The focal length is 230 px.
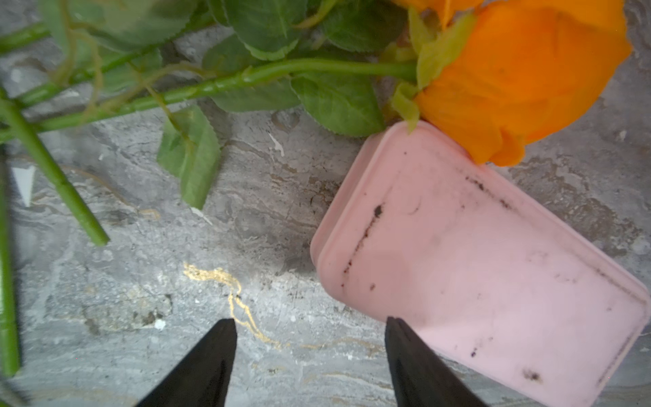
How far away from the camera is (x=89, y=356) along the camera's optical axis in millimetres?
131

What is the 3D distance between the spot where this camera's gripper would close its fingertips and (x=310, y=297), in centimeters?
4.7

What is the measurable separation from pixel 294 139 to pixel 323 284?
0.073 m

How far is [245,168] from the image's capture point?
0.125 meters

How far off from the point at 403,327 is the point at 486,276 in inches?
2.68

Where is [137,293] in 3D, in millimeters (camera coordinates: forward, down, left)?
(129, 49, 99)

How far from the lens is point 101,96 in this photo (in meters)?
0.111

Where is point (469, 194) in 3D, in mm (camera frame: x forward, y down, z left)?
(110, -3, -76)

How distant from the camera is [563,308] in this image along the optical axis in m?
0.131

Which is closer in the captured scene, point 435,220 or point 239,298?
point 435,220

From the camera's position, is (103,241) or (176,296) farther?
(176,296)

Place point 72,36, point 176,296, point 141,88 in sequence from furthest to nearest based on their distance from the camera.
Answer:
point 176,296, point 141,88, point 72,36

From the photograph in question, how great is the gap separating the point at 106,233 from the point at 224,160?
0.217ft

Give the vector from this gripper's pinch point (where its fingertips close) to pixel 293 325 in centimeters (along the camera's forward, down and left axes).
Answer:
(4.8, 2.3, 1.3)

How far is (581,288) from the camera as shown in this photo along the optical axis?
13.1cm

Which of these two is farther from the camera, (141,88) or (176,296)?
(176,296)

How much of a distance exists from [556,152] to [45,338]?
1.064ft

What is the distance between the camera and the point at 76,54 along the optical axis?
95 mm

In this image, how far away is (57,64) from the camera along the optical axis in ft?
0.353

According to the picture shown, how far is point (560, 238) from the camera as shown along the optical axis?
0.123 meters

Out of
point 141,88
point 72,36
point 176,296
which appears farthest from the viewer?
point 176,296

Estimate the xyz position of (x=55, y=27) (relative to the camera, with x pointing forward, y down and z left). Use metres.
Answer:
(0.091, -0.064, 0.103)

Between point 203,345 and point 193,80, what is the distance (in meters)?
0.106

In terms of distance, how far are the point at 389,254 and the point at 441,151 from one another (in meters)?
0.051

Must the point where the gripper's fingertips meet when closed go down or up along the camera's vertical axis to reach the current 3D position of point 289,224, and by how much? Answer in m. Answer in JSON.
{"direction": "up", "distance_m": 0.038}

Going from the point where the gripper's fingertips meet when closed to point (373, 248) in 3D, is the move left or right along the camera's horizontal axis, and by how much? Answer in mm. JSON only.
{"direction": "right", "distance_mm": 28}

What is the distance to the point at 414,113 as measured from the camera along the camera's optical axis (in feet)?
0.324
